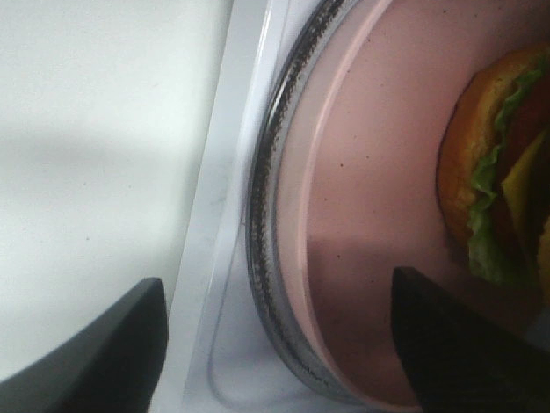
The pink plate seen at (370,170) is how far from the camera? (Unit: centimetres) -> 17.6 cm.
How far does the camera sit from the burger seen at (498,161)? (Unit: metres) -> 0.165 m.
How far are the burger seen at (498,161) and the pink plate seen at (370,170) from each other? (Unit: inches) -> 1.8 in.
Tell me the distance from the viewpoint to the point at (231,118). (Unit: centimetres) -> 15.5 cm.
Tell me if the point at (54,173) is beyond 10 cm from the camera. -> Yes.
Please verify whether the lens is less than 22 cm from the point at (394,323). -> Yes.
